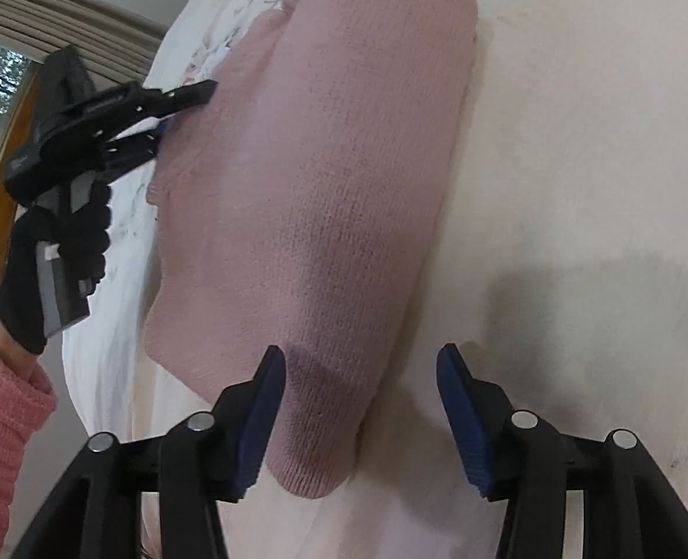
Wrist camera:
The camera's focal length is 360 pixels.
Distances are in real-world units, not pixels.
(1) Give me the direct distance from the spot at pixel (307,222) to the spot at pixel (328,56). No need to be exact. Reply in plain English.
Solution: They're about 7 cm apart.
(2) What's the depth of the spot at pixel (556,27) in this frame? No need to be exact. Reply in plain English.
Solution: Looks like 11 cm.
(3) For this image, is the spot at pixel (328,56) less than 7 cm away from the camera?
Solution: no
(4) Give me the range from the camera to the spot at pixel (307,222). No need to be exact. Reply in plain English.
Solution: Its depth is about 13 cm.
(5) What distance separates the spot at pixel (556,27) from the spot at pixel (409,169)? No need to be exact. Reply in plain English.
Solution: Estimated: 10 cm.
